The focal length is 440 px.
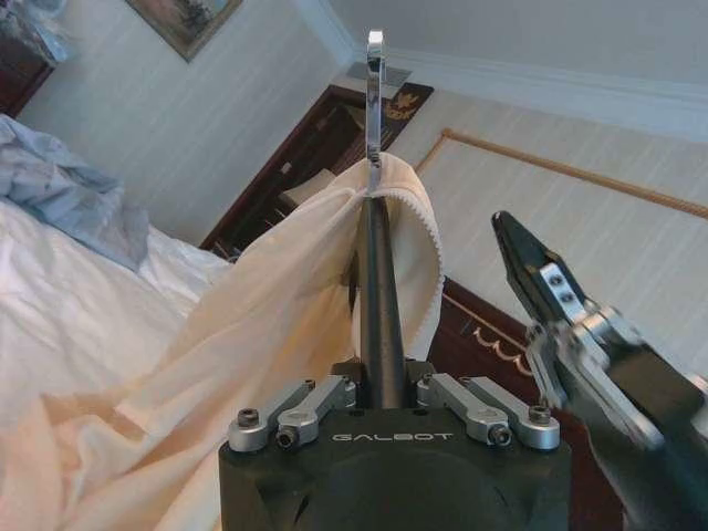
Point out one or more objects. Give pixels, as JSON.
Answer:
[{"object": "clothes hanger", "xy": [378, 321]}, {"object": "cream fabric", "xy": [254, 333]}]

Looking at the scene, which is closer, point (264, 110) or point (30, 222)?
point (30, 222)

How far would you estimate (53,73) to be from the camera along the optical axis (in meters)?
2.637

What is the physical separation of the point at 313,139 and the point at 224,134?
29.33 inches

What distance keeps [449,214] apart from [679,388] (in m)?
2.252

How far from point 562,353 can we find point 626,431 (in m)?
0.043

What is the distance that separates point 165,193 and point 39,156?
2.566 m

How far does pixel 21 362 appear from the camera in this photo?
17.91 inches

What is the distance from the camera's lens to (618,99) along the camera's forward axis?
2.137 meters

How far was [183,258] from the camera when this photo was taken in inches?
59.66

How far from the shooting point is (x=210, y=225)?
11.983 feet

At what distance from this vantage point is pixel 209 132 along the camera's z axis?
3337mm

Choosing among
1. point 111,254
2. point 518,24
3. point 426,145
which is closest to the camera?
point 111,254

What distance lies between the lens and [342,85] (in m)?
3.604

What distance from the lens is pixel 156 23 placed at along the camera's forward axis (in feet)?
9.315

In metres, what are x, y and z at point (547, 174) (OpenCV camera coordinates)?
(0.951, -0.487, 2.174)

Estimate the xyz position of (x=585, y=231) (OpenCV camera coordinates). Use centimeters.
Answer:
(101.9, -17.7, 193.4)

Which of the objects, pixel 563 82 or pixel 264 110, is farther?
pixel 264 110
